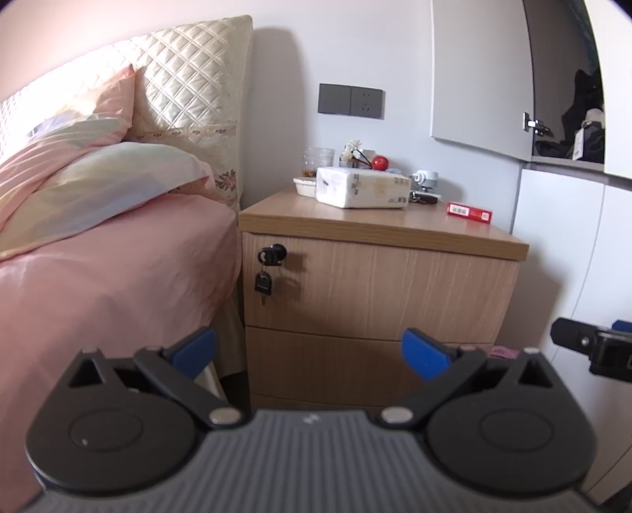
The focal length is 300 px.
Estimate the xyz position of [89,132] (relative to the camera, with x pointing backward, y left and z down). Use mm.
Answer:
(-413, 451, -261)

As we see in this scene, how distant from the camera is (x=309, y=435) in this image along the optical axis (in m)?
0.054

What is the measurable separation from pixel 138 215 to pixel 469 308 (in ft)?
1.670

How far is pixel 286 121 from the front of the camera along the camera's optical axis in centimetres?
73.2

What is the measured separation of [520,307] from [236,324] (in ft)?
2.621

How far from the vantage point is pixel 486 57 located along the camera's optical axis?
591mm

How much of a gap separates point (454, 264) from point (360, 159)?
0.437 metres

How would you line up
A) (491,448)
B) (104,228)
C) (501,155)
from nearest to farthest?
(491,448)
(104,228)
(501,155)

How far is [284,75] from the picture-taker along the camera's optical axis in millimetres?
685

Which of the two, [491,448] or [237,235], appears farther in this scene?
[237,235]

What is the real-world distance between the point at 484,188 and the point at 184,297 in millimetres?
845

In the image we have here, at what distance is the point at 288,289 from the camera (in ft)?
1.295

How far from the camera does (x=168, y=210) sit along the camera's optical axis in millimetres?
444

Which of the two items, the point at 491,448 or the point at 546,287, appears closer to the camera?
the point at 491,448

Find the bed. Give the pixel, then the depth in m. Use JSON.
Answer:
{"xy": [98, 276], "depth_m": 0.245}

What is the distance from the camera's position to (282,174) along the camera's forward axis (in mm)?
782

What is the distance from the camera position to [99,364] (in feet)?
0.232

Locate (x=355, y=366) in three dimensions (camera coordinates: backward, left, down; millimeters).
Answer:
(-425, -64, 159)

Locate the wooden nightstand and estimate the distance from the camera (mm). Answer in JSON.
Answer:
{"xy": [379, 284], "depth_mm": 380}
